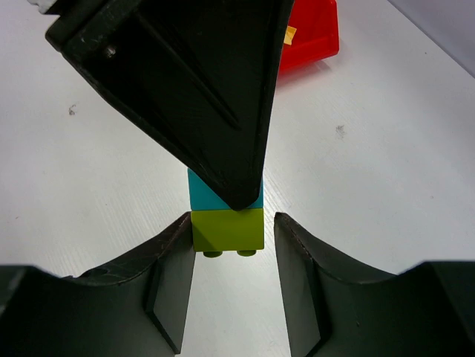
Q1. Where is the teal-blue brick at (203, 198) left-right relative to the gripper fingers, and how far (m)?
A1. left: 0.014

